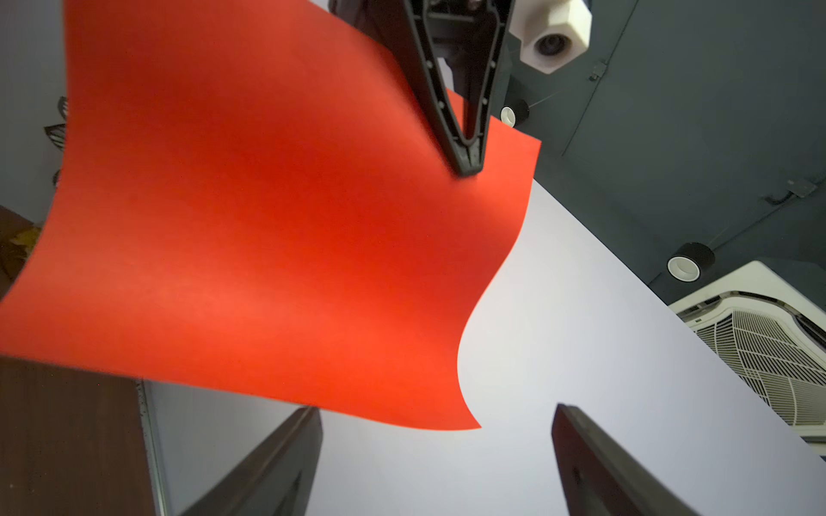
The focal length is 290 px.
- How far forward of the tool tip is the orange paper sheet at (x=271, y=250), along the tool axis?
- 3.8 centimeters
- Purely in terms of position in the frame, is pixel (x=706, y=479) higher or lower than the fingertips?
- lower
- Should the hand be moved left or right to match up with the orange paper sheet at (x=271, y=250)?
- left
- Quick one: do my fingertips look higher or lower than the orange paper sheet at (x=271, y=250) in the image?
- lower
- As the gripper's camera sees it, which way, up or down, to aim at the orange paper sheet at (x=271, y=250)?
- up
